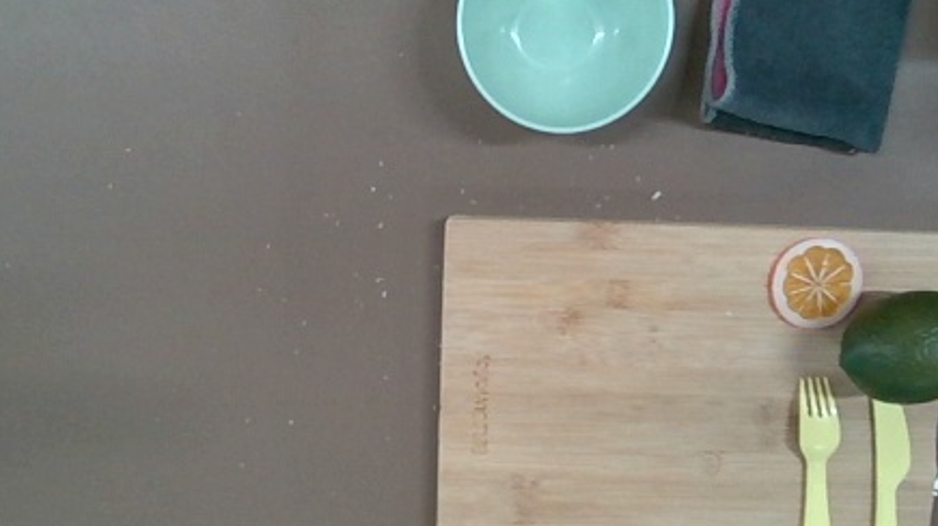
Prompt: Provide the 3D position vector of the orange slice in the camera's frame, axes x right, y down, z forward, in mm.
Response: (225, 17, 517)

